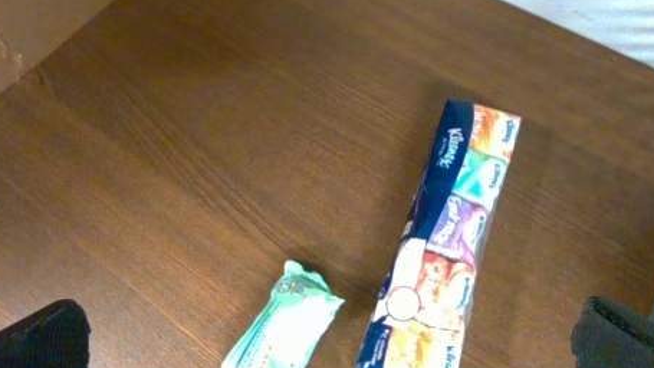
With x increasing to the right across the image, is the x-coordinate of the colourful tissue multipack at x=416, y=329 greater than that of the small teal packet at x=266, y=360?
Yes
If the small teal packet at x=266, y=360 and the colourful tissue multipack at x=416, y=329 traded places, would the small teal packet at x=266, y=360 end up to the right or left of the colourful tissue multipack at x=416, y=329?
Right
